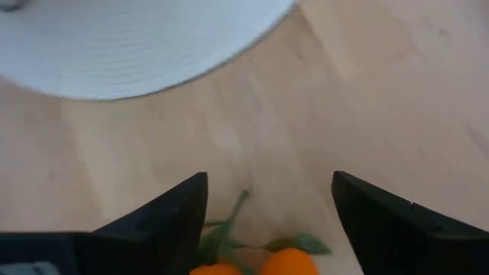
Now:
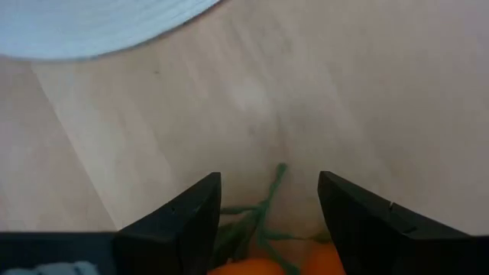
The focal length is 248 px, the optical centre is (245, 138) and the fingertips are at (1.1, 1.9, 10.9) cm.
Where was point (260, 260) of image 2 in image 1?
[226, 265]
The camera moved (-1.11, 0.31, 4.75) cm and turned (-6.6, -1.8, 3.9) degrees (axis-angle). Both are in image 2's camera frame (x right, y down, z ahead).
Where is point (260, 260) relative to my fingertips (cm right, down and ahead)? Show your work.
Match in image 1: (226, 265)
Lens distortion: small
Corrected for the turn = (226, 265) rotated by (6.6, 1.8, -3.9) degrees = (242, 231)
Parallax in y = 231 − 260 = -29 px
Pixels from centre = 231 − 138 = 93 px
Depth = (focal length × move down − pixels from centre × move ahead) / parallax = (248 × 0.31 − 93 × 4.75) / (-29) = (76.88 − 441.75) / (-29) = -364.87 / (-29) = 12.6 cm
Right of the camera = (x − centre x) × depth / focal length = (260 − 245) × 12.6 / 248 = 0.8 cm
Down from the camera = (y − centre y) × depth / focal length = (260 − 138) × 12.6 / 248 = 6.2 cm
From the fingertips = (right, down, depth) − fingertips = (0.8, 6.2, 12.6) − (1.1, 1.9, 10.9) = (-0.3, 4.3, 1.7) cm
Would the fingertips close on that exact spot? no
